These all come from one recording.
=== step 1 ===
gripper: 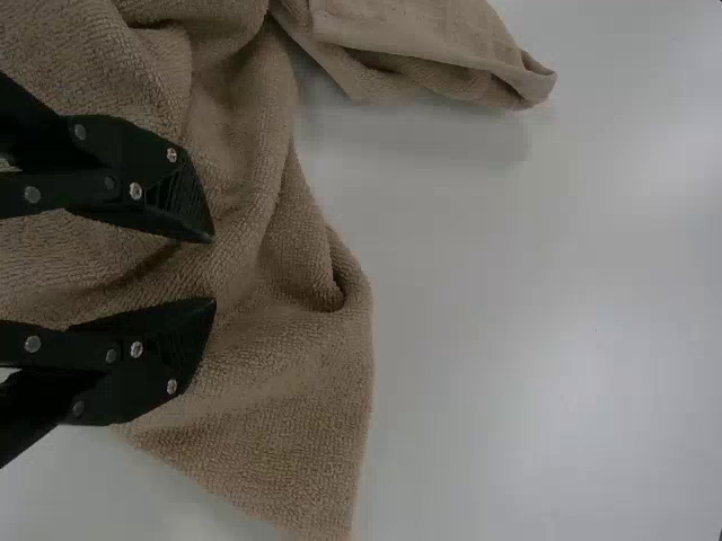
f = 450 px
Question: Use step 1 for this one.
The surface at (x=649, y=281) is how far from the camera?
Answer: Approximately 323 mm

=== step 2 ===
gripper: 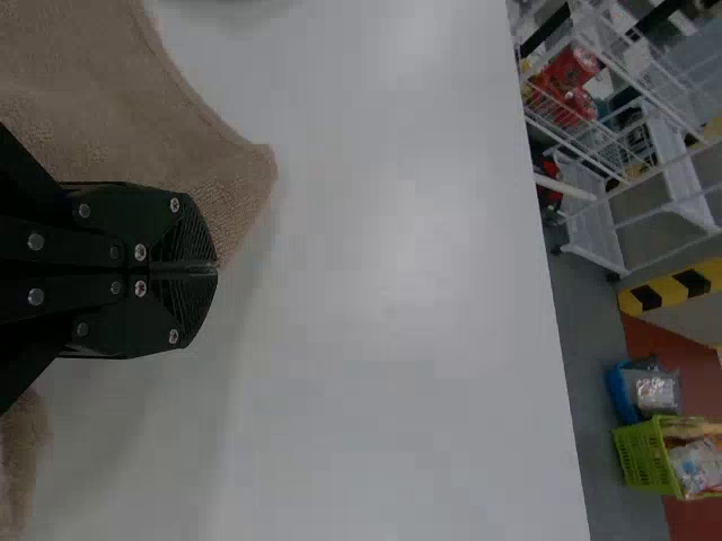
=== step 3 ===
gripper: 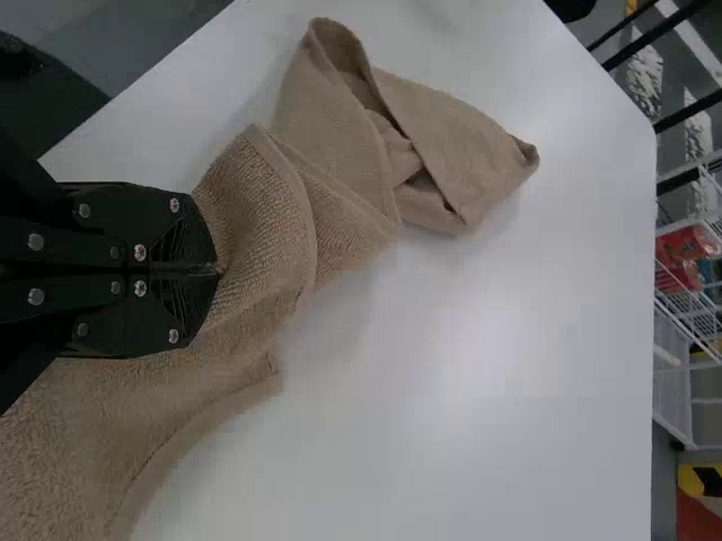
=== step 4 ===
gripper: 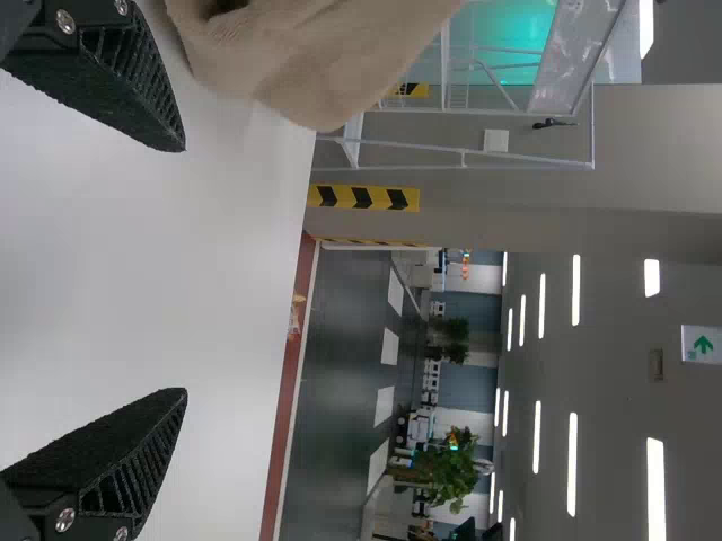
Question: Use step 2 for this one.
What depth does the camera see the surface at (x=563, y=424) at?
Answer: Approximately 341 mm

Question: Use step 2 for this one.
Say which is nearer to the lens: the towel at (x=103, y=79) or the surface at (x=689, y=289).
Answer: The towel at (x=103, y=79)

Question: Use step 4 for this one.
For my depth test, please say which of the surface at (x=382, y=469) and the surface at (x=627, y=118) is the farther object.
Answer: The surface at (x=382, y=469)

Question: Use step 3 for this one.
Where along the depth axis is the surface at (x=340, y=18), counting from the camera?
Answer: Approximately 436 mm

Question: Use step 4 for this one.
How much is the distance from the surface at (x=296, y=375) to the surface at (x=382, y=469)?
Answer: Approximately 5370 mm

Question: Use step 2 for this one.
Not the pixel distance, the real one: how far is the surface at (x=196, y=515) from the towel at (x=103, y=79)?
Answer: Approximately 228 mm

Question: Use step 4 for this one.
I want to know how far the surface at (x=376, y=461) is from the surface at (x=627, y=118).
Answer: Approximately 6043 mm

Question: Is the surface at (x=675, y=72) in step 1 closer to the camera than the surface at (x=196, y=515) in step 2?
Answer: Nope

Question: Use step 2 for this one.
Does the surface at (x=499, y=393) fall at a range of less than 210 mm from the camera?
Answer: Nope

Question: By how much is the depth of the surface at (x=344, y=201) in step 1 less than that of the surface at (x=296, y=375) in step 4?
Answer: 2763 mm

